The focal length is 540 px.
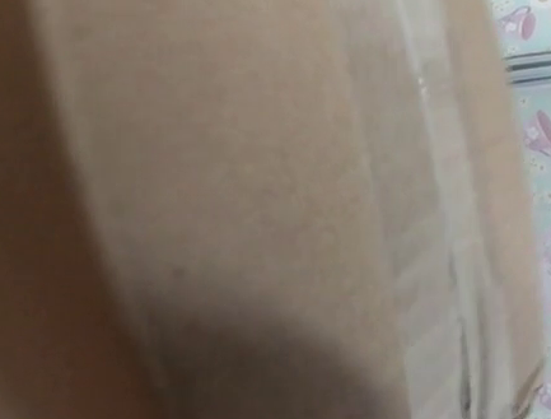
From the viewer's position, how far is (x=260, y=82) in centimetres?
7.9

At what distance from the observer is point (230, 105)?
0.075m

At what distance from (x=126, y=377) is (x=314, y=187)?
1.59 inches

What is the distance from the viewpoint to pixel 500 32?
61.2 cm

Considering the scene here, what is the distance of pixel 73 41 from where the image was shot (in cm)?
5.9

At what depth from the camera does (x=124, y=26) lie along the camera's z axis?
6.3cm

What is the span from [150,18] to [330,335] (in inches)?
2.18

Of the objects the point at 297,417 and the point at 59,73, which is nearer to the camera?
the point at 59,73

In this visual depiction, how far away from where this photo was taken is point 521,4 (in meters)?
0.556

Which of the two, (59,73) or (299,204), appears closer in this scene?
(59,73)

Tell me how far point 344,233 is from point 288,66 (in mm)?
29

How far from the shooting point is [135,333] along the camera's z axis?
2.49 inches

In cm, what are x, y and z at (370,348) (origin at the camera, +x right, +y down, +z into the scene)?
(1.7, 2.4, 9.2)

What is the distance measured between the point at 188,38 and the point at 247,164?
0.065 feet

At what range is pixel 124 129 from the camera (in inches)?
2.48

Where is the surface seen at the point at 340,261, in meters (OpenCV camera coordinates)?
(0.011, 0.008, 0.088)

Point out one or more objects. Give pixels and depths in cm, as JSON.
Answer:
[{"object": "box", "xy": [210, 196], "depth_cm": 7.1}]
